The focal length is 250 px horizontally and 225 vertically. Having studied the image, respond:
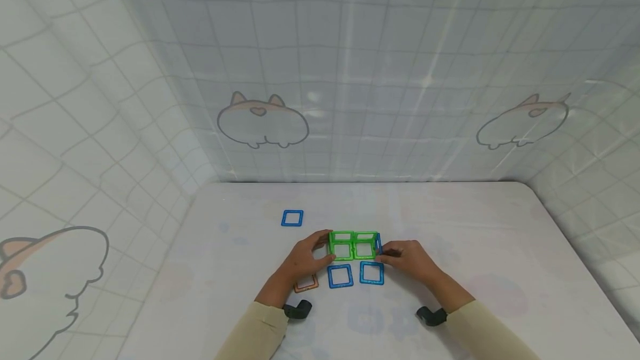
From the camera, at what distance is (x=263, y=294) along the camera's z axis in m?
0.498

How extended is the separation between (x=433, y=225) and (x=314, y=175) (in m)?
0.365

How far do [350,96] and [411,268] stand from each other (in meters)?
0.409

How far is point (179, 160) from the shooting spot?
0.651 m

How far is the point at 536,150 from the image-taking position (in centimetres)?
63.0

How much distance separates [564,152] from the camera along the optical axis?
587 millimetres

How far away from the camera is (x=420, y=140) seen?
60.0 cm

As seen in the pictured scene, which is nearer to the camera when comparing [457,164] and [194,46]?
[194,46]

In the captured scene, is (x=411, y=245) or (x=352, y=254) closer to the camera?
(x=411, y=245)

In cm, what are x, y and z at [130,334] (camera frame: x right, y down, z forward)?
(-38.7, 35.2, 52.9)

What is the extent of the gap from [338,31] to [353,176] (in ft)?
1.407

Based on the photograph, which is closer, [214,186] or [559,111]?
[559,111]

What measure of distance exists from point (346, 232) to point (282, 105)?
35.3 cm

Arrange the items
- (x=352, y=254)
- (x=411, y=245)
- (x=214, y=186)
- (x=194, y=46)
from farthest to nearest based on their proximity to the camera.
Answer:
(x=214, y=186)
(x=352, y=254)
(x=411, y=245)
(x=194, y=46)

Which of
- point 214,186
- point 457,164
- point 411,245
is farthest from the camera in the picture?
point 214,186

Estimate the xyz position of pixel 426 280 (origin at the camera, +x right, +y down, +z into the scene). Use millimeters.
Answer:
(207, 215, 470)

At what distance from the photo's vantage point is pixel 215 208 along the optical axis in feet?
2.381

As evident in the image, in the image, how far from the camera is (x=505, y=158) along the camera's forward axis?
665 mm

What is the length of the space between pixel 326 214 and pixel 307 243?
5.61 inches

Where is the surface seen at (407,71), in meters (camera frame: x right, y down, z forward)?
(0.162, -0.222, 0.456)

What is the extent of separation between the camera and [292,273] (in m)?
0.521

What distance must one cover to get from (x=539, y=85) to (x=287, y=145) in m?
0.559

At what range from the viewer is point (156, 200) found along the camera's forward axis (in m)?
0.582
